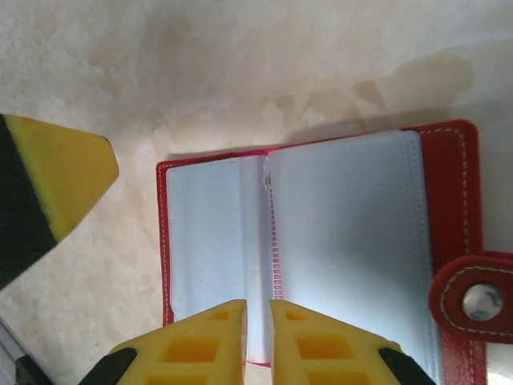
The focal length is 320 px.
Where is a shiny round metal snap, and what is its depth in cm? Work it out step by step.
Position in the image: (479, 301)
Edge pixels: (482, 284), (482, 321)
Apparent size = 321 - 284 = 37 px
Real size ≈ 1.1 cm
Distance from the camera = focal length · real size / apparent size = 320 · 1.1 / 37 = 9.5 cm
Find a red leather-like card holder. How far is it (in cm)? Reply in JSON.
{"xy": [449, 176], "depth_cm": 9.7}
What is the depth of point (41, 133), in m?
0.09
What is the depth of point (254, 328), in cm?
14.6
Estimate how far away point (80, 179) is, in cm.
9.7
